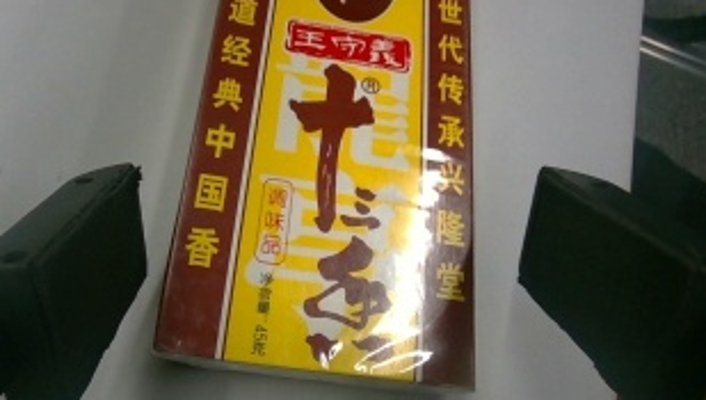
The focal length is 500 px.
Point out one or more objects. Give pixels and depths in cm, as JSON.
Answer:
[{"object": "box", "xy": [332, 149], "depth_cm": 10.2}]

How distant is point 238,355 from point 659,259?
65 mm

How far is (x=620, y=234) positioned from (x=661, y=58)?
1.270m

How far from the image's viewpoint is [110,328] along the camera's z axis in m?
0.076

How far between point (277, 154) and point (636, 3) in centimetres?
14.5

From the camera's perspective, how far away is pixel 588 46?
164mm

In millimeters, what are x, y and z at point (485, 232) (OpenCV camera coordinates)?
(34, 8, 131)

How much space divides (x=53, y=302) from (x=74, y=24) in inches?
3.71

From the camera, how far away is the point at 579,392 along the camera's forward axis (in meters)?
0.122

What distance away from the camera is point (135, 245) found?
0.085m

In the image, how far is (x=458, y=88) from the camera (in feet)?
0.377

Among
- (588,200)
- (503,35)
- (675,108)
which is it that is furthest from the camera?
(675,108)

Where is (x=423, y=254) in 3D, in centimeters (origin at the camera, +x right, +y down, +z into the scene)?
(1.4, 1.1, 9.8)

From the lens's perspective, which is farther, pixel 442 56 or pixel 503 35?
pixel 503 35

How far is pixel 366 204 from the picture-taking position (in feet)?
0.325

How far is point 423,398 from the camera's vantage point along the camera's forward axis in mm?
112

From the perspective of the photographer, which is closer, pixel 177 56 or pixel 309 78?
pixel 309 78

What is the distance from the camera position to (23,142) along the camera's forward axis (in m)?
0.109
